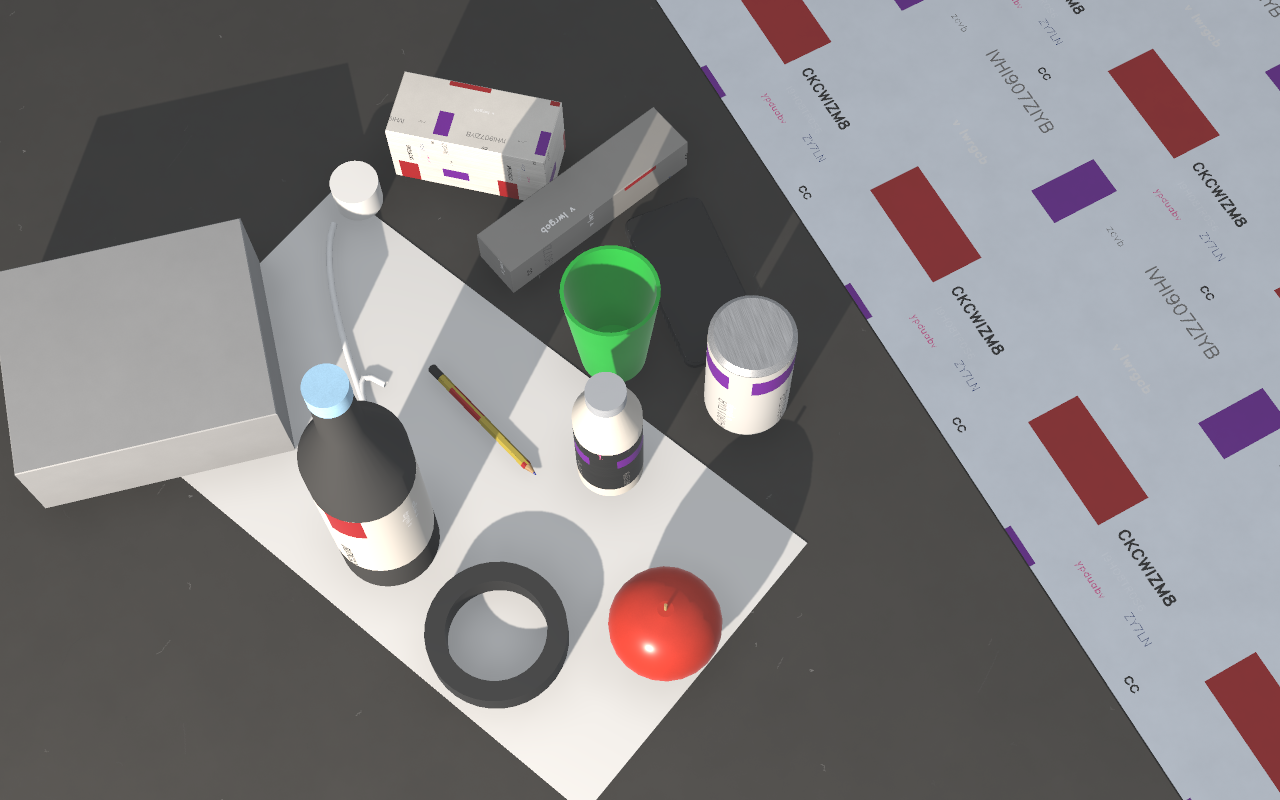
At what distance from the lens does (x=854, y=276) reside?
2310mm

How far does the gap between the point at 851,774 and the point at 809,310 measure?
0.374m

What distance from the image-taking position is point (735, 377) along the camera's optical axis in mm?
1338

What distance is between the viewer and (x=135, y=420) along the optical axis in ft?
4.488

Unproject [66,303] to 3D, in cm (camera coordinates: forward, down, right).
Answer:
(140.5, -7.4, -43.8)

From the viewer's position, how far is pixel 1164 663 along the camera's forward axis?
211.7 cm

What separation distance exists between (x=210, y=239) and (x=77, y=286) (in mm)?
106

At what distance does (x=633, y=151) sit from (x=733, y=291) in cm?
14.1

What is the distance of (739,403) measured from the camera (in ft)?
4.528

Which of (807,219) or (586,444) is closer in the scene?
(586,444)

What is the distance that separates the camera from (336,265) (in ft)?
4.922

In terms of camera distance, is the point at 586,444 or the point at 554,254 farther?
the point at 554,254

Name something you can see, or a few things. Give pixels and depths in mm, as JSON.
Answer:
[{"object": "box", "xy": [140, 364], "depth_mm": 1385}]

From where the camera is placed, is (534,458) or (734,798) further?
(534,458)

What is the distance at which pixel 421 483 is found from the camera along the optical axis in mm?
1299

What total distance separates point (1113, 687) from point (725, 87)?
911 millimetres

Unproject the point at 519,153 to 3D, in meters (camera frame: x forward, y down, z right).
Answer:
(1.458, -0.195, -0.096)

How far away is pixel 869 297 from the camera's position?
7.542 feet
